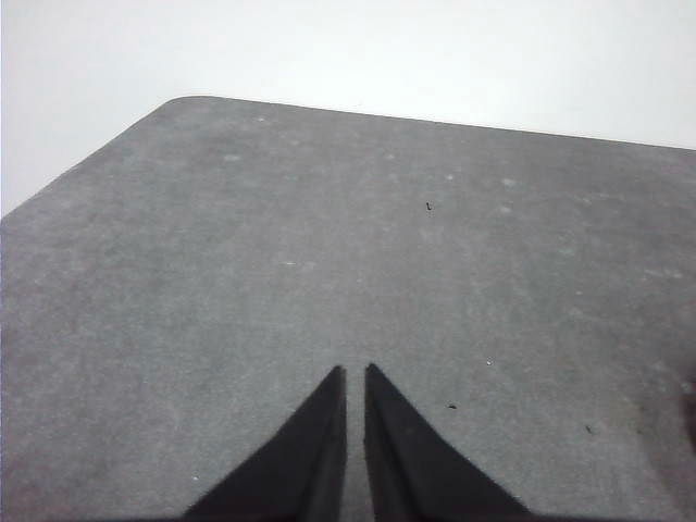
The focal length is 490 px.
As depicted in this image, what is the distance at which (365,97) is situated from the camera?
27.27 inches

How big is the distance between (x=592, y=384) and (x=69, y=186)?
444 millimetres

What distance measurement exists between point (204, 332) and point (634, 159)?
59.8 centimetres

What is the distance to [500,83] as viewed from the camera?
0.675 metres

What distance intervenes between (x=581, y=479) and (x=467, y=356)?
90 millimetres

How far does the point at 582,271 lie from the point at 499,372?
155 mm

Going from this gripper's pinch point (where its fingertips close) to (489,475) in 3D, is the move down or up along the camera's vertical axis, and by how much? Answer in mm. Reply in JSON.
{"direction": "down", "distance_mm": 72}

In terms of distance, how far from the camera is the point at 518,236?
0.441 meters

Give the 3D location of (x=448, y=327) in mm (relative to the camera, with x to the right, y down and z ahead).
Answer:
(61, 44, 326)

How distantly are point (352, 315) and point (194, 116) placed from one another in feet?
1.408

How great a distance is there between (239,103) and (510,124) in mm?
383

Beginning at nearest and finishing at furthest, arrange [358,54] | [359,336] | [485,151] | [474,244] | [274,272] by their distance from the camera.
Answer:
[359,336], [274,272], [474,244], [485,151], [358,54]

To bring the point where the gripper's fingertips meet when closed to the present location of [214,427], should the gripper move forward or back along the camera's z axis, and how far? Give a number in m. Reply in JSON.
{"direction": "forward", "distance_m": 0.122}

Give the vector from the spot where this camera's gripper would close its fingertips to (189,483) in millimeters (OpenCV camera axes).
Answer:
(-74, 68, 96)

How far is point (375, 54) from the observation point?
662mm

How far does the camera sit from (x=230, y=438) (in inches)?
9.45

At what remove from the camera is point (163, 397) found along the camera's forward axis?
0.257 metres

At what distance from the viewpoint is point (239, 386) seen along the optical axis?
0.268 meters

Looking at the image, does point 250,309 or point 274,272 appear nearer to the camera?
point 250,309

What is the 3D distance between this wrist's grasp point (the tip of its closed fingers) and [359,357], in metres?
0.174

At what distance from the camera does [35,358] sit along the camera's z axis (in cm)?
27.1

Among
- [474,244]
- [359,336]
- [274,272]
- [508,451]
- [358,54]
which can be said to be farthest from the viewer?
[358,54]

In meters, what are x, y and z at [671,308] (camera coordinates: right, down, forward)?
(0.234, 0.035, 0.369)

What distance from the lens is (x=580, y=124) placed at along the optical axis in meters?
0.701

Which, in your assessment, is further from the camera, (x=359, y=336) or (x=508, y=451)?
(x=359, y=336)

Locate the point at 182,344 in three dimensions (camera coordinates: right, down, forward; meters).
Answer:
(-0.102, 0.048, 0.290)

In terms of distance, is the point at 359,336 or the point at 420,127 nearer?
the point at 359,336
